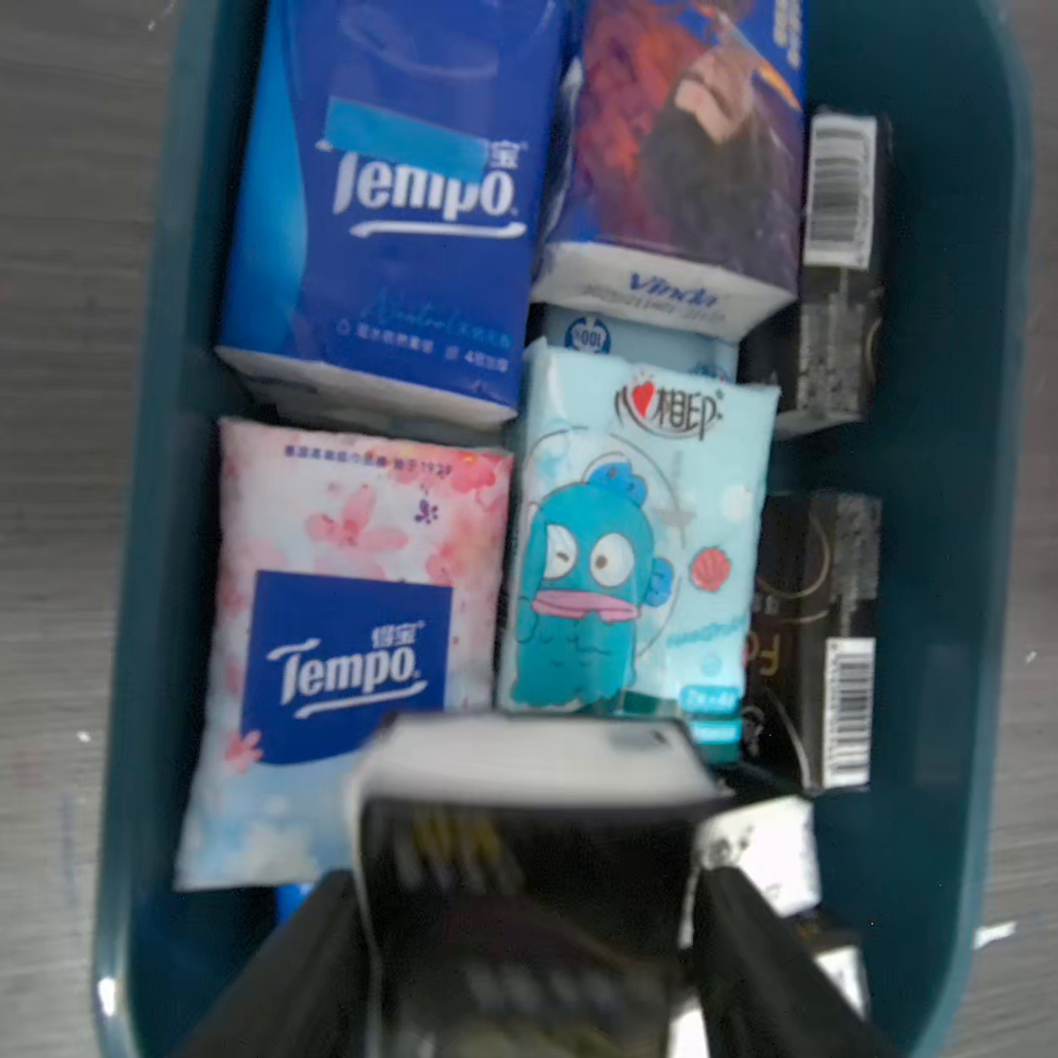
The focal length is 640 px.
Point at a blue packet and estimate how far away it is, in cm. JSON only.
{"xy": [405, 92], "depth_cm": 11.1}
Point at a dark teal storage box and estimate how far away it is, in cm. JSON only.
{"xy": [911, 815], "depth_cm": 13.2}
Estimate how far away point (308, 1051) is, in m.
0.068
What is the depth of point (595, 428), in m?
0.118
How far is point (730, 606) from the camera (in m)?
0.128
